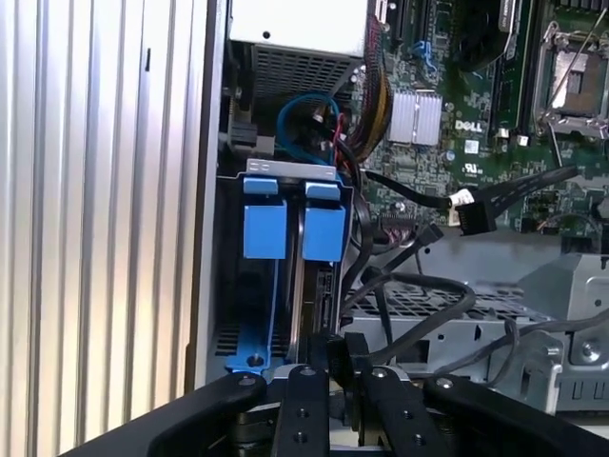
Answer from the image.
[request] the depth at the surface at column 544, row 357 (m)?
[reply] 0.218m
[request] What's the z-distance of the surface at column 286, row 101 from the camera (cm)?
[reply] 25.3cm
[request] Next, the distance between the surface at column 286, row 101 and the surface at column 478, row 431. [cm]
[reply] 21.9cm
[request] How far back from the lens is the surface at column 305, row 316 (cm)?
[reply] 19.7cm
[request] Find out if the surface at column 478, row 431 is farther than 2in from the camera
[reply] Yes
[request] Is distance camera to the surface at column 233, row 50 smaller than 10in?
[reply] Yes
